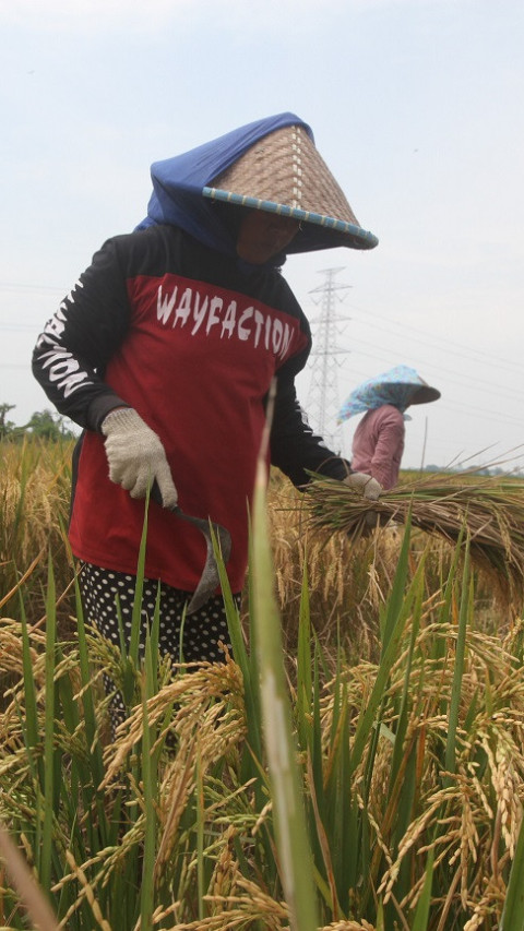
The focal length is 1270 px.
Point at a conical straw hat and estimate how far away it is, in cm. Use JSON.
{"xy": [292, 189], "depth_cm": 242.5}
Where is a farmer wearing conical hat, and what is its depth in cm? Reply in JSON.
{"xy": [194, 371], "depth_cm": 247.8}
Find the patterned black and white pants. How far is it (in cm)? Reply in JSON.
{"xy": [170, 619], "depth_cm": 256.9}
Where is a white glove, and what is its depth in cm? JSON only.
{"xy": [137, 455], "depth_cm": 231.1}
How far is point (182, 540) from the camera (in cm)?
250.6
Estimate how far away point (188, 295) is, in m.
2.479
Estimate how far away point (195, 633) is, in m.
2.646
